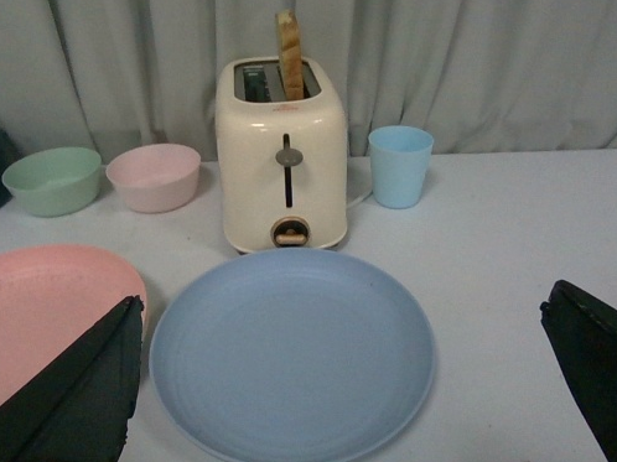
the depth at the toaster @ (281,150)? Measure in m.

I'd estimate 0.441 m.

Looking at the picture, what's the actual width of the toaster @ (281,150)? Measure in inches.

I'd say 4.9 in.

